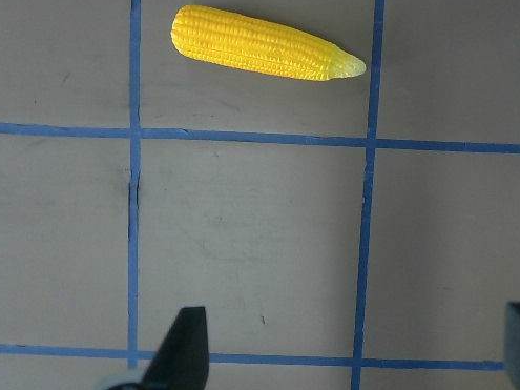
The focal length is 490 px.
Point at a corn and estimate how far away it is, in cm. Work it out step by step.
Pixel: (228, 39)
Endpoints: (172, 26), (363, 70)
Span in pixels = √((363 - 172)² + (70 - 26)²) = 196 px
Physical span ≈ 18.2 cm
Depth = focal length · physical span / span in pixels = 490 · 18.2 / 196 = 45.5 cm
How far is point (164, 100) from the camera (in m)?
0.49
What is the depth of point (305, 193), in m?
0.51
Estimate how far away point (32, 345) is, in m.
0.52
